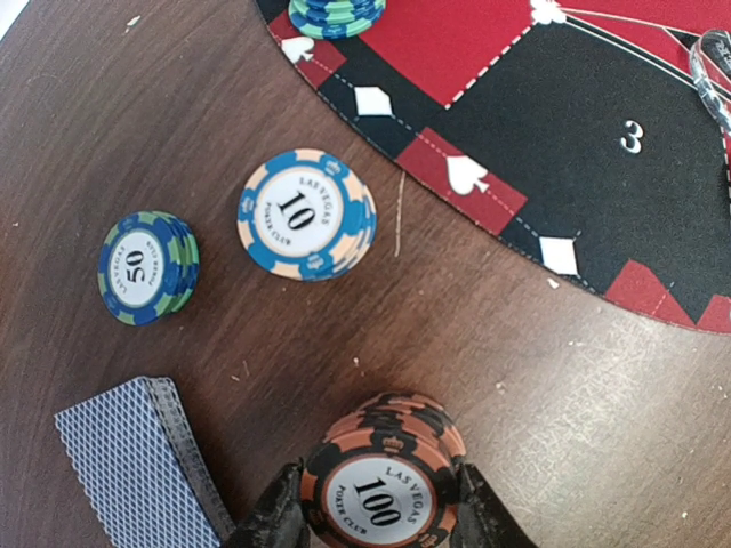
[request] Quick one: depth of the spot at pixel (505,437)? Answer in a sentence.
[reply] Its depth is about 120 millimeters.
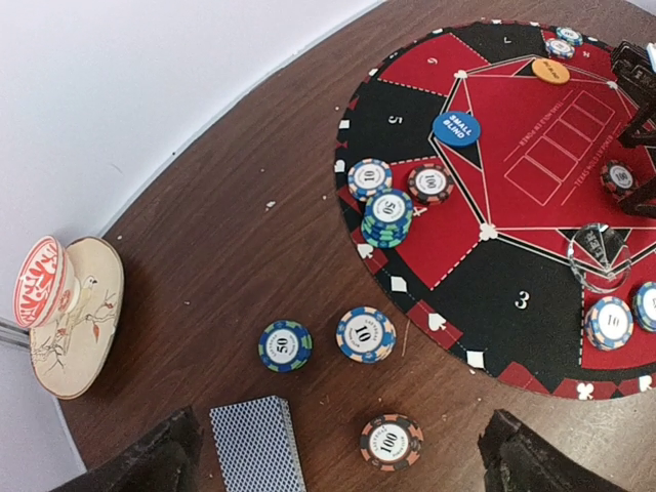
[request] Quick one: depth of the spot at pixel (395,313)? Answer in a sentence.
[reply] Its depth is about 264 millimeters.
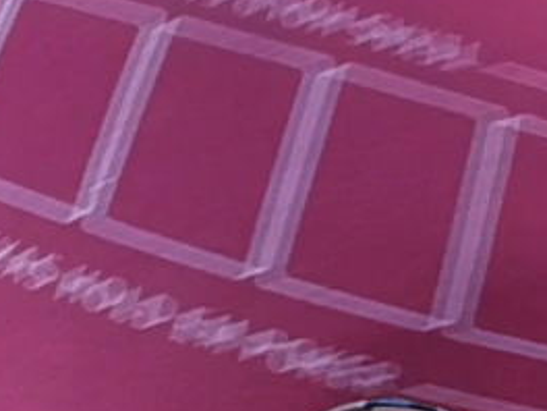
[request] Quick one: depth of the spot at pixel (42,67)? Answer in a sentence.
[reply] Its depth is about 146 millimeters.
